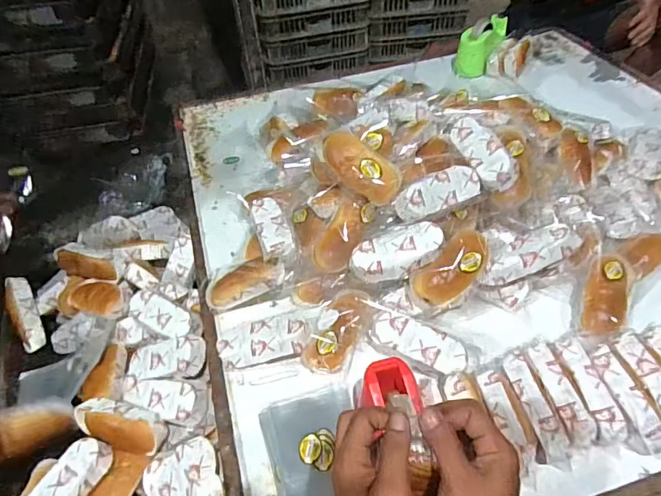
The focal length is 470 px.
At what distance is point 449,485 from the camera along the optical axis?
33.8 cm

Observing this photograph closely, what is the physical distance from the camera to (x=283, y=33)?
1735mm

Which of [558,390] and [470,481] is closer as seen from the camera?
[470,481]

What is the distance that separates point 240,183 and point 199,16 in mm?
1787

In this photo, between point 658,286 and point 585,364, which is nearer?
point 585,364

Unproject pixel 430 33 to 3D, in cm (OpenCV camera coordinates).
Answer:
(41.4, -89.0, 195.1)

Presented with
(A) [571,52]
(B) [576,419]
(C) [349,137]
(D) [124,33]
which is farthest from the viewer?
(D) [124,33]

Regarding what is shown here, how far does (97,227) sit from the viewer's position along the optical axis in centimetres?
99.7

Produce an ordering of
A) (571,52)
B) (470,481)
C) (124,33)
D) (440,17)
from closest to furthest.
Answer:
(470,481) → (571,52) → (124,33) → (440,17)

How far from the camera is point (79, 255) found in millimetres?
930

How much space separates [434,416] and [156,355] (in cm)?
53.4

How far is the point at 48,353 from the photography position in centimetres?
97.2

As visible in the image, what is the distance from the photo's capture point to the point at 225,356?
71.3 cm

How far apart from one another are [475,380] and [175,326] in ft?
1.61

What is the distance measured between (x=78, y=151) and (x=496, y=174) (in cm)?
139.2

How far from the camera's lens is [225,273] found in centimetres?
79.3

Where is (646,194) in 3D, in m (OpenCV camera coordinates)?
(0.607, -0.103, 0.903)

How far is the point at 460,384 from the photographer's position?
0.62m

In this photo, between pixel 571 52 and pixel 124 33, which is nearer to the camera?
pixel 571 52

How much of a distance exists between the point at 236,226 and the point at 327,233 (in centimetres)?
27.6

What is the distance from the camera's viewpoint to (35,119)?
1.50m

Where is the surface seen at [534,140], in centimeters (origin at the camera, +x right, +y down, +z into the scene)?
(38.1, -20.0, 87.6)

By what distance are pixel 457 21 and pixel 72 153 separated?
5.161 ft
